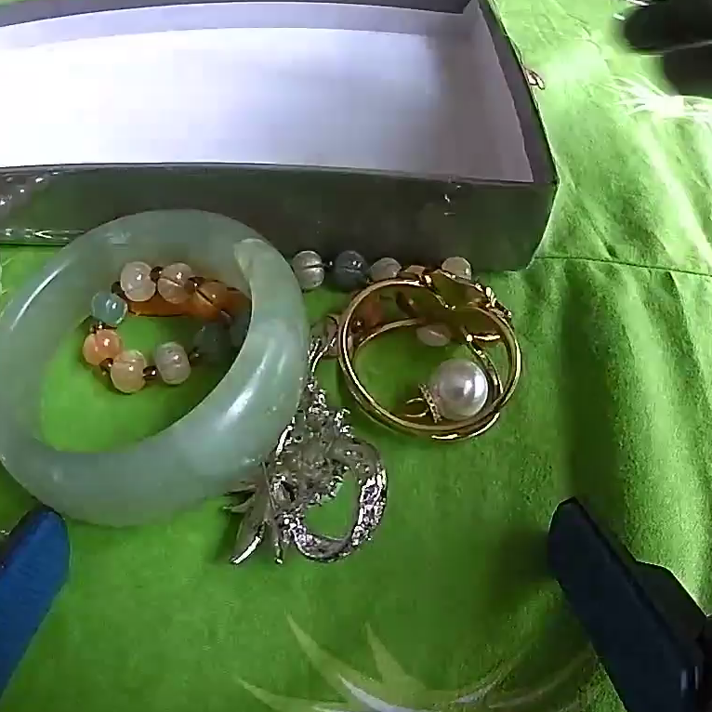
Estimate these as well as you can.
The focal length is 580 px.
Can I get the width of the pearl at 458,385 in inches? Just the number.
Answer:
0.6
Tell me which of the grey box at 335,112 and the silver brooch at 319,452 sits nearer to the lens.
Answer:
silver brooch
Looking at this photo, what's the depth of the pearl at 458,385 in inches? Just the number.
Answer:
5.0
